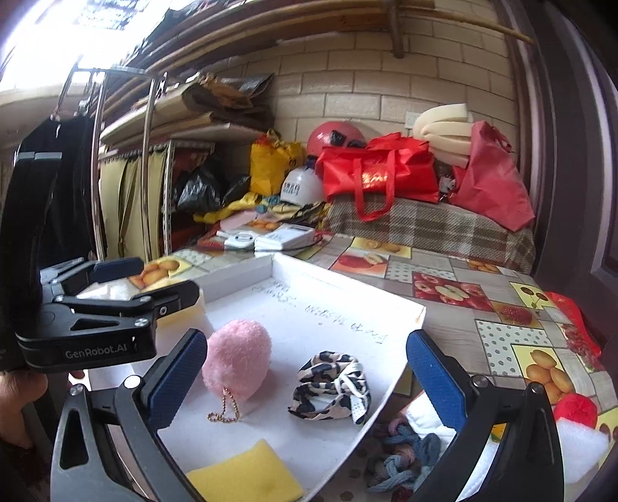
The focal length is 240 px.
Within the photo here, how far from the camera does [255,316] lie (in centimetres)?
28.5

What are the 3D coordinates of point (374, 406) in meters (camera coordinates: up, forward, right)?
(-0.123, 0.169, 0.058)

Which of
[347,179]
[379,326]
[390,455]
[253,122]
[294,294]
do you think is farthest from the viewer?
[253,122]

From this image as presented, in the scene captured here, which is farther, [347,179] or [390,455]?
[347,179]

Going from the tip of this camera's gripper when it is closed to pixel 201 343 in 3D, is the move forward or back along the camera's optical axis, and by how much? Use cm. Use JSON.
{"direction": "back", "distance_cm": 2.9}

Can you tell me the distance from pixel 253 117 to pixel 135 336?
116.5cm

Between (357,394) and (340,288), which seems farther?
(340,288)

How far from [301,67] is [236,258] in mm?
1133

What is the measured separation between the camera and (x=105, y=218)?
1240 mm

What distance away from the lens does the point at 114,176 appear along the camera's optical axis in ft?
3.619

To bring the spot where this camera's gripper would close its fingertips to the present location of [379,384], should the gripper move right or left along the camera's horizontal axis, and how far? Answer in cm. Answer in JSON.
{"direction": "right", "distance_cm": 6.7}

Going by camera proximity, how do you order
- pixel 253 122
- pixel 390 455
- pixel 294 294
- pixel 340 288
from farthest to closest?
pixel 253 122 → pixel 294 294 → pixel 340 288 → pixel 390 455

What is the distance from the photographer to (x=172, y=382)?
0.071 metres

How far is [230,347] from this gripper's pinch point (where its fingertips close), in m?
0.064

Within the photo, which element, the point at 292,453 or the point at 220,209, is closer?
the point at 292,453

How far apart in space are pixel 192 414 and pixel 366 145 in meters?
0.945

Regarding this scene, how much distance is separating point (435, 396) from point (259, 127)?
1.163 meters

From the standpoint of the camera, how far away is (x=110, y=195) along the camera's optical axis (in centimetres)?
116.1

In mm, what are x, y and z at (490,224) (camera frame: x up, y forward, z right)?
(112, 557, 555)

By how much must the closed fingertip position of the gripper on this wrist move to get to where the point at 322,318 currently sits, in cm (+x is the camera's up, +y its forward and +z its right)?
(-3.6, 16.5, 1.9)

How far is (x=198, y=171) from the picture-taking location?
1003mm

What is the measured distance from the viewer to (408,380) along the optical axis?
201 millimetres

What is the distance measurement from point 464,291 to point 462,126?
57.9 cm

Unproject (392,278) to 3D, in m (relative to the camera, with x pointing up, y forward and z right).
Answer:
(-0.032, 0.426, 0.161)

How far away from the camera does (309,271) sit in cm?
34.5

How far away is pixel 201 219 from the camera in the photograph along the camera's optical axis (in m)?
1.139

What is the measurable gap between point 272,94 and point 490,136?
1078 mm
